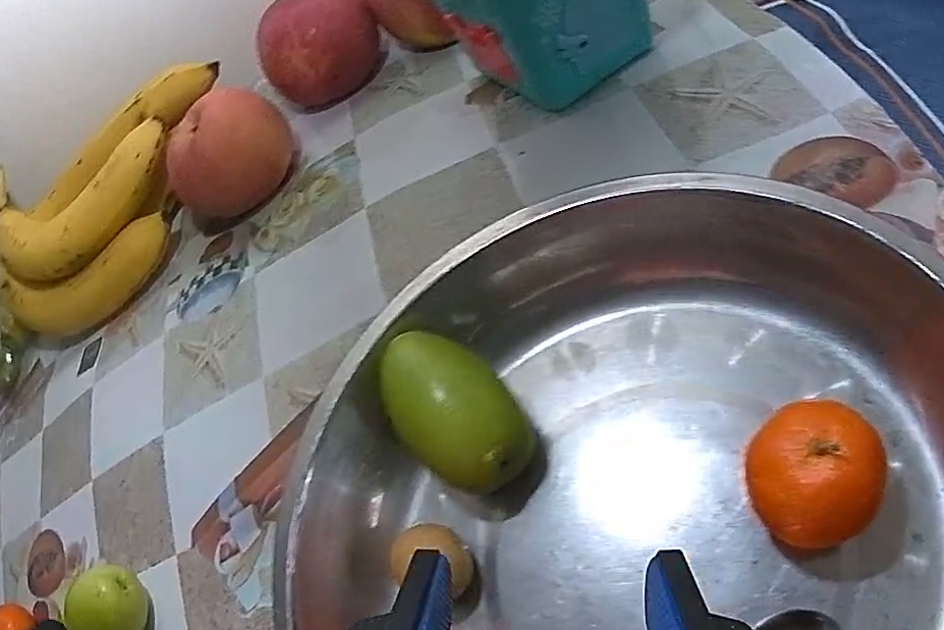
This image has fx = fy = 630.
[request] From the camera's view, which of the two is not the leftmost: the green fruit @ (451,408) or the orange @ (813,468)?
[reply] The orange
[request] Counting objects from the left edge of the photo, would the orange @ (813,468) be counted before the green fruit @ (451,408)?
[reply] No
